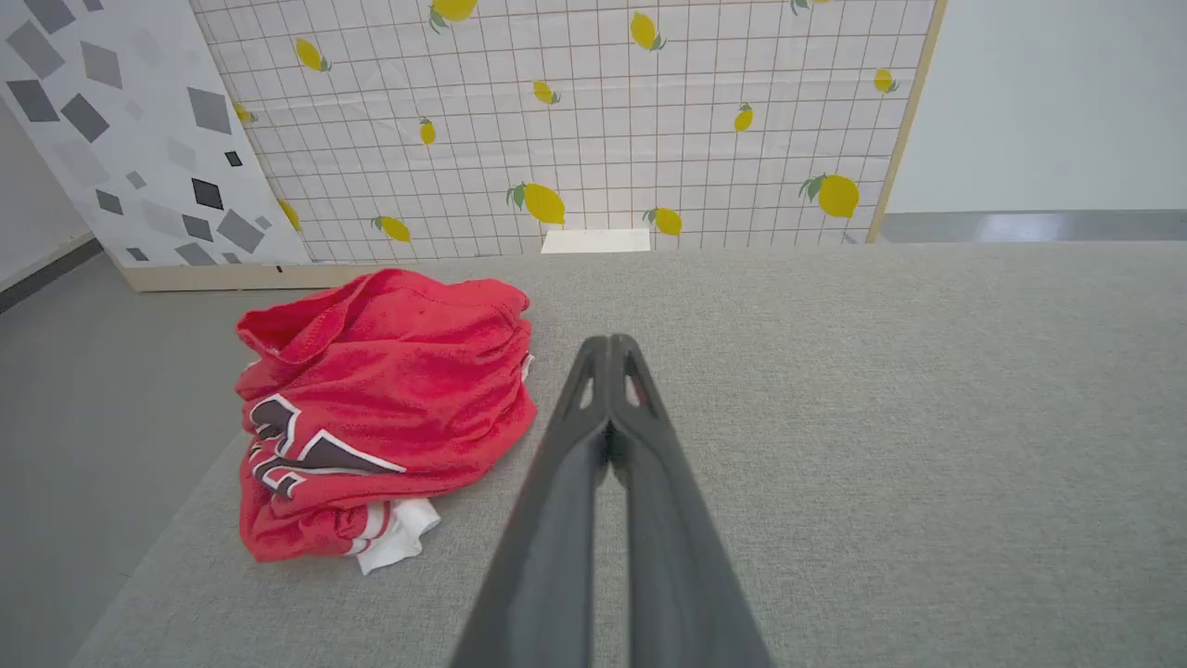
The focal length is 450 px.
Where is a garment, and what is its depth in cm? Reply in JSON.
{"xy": [389, 406], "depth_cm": 21.2}
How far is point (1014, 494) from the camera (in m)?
0.212
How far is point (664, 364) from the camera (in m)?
0.303
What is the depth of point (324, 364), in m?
0.217
